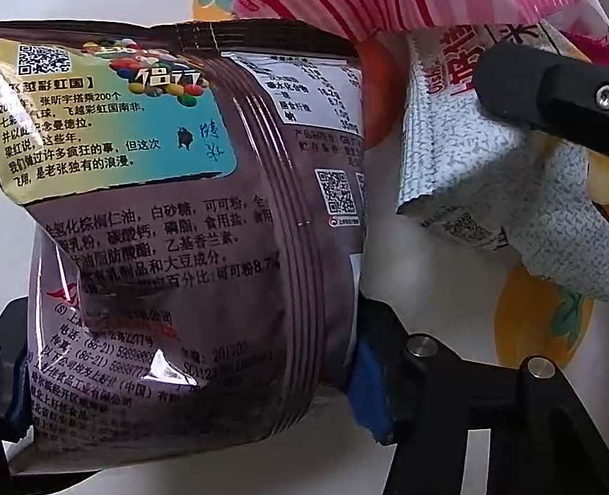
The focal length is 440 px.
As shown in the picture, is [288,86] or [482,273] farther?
[482,273]

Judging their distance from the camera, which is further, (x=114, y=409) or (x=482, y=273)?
(x=482, y=273)

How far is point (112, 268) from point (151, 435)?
0.039 meters

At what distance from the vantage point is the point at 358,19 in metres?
0.120

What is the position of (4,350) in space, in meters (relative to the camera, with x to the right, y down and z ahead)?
(-0.060, 0.025, 0.074)

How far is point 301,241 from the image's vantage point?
0.282 ft

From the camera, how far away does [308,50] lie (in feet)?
0.339

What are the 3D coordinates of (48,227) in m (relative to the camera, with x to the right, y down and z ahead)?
(-0.042, -0.002, 0.064)

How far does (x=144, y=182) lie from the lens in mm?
71

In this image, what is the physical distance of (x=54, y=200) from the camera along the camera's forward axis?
63 mm

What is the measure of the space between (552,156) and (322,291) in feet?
0.243

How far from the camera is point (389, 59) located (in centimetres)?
16.5

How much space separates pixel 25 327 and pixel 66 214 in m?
0.036

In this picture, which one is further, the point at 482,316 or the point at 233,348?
the point at 482,316

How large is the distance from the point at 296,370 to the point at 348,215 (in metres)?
0.034

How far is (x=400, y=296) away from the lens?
0.166 metres

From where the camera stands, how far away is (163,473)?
0.138 metres
